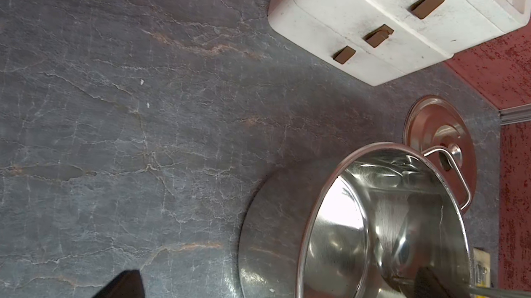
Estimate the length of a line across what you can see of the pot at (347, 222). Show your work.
True size ≈ 29.8 cm
Edge pixels: (238, 258), (469, 258)
Size in the image = 469 - 238 = 231 px
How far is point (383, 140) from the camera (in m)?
0.567
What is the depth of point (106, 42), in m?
0.351
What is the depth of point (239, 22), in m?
0.449
